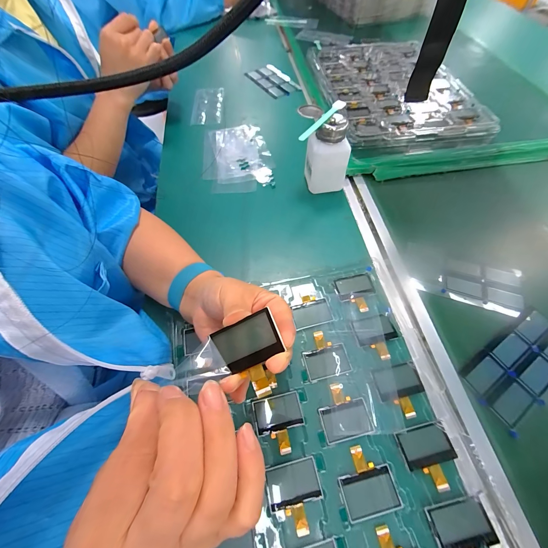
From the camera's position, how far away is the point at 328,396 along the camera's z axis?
26.0 centimetres

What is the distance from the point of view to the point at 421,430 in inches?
9.50

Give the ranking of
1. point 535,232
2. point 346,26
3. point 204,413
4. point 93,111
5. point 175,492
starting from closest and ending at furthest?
point 175,492 < point 204,413 < point 535,232 < point 93,111 < point 346,26

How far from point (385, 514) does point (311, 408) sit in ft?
0.32

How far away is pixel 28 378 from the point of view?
0.19m

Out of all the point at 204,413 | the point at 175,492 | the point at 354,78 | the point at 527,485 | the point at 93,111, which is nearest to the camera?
the point at 175,492

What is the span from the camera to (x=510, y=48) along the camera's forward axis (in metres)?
1.00

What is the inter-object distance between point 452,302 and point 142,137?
0.74 meters

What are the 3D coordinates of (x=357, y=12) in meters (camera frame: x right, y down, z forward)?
(0.226, -0.707, 0.699)

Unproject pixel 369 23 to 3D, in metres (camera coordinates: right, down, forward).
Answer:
(0.263, -0.692, 0.713)

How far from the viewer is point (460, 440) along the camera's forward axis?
23.6 cm

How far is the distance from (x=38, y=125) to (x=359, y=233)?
47.4 centimetres

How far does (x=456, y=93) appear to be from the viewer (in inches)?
19.72

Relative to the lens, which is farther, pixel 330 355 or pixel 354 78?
pixel 354 78

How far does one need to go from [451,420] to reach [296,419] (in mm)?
147

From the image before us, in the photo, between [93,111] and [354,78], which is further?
[354,78]

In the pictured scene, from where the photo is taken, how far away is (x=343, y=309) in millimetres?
305

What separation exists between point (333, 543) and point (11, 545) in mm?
212

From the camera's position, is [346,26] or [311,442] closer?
[311,442]

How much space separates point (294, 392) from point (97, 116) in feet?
1.72

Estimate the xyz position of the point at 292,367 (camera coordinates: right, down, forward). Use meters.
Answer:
(0.020, 0.099, 0.273)

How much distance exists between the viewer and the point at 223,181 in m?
0.42

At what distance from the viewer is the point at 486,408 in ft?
0.84
